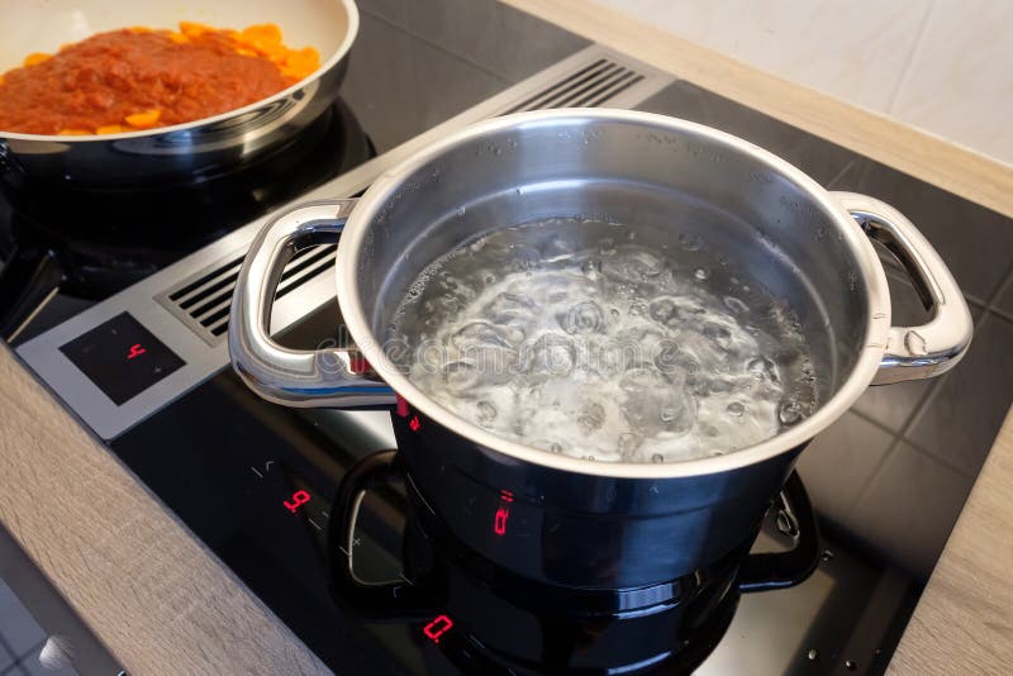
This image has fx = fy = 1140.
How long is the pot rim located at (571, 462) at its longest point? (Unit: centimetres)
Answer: About 20.4 centimetres.
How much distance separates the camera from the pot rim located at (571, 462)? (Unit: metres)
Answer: About 0.387 metres.
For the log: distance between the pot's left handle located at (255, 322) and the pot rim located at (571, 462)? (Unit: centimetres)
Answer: About 13.9 centimetres.
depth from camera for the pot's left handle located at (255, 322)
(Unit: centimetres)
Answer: About 44.1 centimetres.
